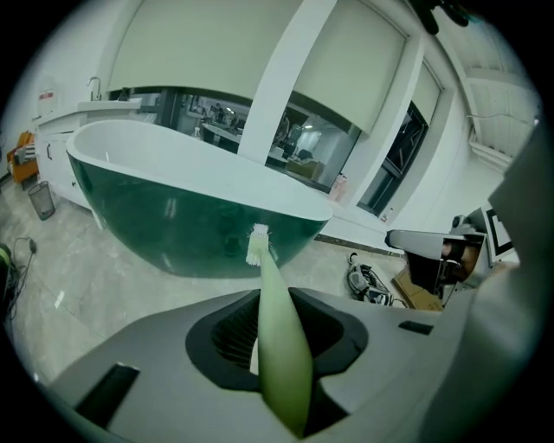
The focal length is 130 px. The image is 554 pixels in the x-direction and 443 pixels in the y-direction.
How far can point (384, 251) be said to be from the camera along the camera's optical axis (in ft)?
5.399

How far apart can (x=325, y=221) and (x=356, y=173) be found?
87.2cm

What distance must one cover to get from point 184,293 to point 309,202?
859 millimetres

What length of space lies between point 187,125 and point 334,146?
1.415 metres

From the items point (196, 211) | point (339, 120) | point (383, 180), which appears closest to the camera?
point (196, 211)

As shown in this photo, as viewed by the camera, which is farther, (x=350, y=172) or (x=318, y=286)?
(x=350, y=172)

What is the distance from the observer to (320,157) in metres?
1.206

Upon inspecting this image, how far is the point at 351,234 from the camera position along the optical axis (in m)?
1.331

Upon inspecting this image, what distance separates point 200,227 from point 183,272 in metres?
0.369

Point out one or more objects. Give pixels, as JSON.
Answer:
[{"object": "mesh wastebasket", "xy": [39, 200]}]

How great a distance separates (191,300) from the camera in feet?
1.707

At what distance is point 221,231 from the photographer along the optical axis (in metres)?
0.375

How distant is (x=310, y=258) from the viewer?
106.5 cm

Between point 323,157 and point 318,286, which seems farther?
point 323,157

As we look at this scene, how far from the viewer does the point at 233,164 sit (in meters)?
0.771

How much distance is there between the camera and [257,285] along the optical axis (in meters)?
0.721

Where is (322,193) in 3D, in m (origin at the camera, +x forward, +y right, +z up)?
(1.268, 0.456, 0.297)

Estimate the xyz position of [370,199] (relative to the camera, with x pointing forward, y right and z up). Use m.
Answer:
(1.594, 1.296, 0.325)
